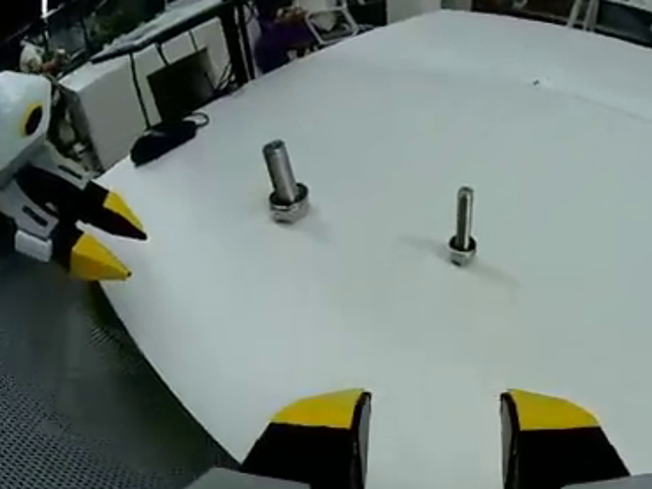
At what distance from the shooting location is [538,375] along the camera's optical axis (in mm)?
178

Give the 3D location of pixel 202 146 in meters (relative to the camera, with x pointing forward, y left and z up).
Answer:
(0.490, 0.178, 0.131)

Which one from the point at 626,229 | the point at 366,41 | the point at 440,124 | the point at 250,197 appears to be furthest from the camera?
the point at 366,41

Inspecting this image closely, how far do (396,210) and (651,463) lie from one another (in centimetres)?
26.9

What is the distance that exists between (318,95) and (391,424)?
48.7cm

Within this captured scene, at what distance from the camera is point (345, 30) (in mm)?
2399

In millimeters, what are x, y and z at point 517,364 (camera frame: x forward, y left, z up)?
(187, -108, -72)

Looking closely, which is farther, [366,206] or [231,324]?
[366,206]

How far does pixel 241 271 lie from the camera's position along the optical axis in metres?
0.29

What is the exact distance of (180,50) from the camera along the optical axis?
1837mm

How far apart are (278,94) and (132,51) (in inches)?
11.12

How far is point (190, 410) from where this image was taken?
0.21 meters

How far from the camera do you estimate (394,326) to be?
22.9 cm

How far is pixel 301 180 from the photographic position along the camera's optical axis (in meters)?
0.37

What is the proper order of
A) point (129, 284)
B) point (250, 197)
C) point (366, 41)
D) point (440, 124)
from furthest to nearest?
point (366, 41)
point (440, 124)
point (250, 197)
point (129, 284)

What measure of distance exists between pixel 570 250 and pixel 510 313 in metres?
0.08

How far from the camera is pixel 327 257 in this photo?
0.28 metres

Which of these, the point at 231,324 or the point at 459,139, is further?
the point at 459,139

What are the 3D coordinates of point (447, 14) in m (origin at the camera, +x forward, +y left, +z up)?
(0.946, -0.337, 0.714)

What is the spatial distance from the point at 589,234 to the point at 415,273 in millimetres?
147

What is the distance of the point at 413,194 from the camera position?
0.32 m

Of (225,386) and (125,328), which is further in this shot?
(125,328)

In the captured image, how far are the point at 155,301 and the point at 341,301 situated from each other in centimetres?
16.3
